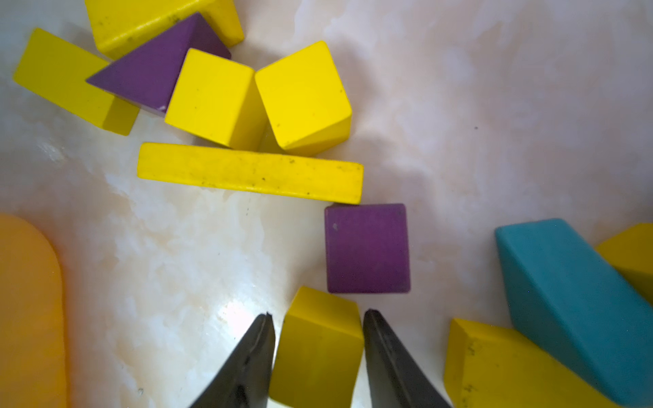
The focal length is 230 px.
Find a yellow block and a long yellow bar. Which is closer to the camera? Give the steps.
Yellow block: at (55, 68), depth ~ 11.4 cm
Long yellow bar: at (304, 177), depth ~ 8.5 cm
Depths: 8.5 < 11.4
Closer to the camera: long yellow bar
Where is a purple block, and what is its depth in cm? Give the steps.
Position in the image: (368, 262)
Edges: (326, 251), (408, 247)
Size in the image = sqrt((408 - 326)**2 + (251 - 247)**2) = 82 px
Real size ~ 2.9 cm
Distance from the camera = focal length * real size / size in the image = 230 * 2.9 / 82 = 8.1 cm
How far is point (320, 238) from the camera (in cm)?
11.2
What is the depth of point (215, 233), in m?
0.118
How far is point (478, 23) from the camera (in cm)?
10.8
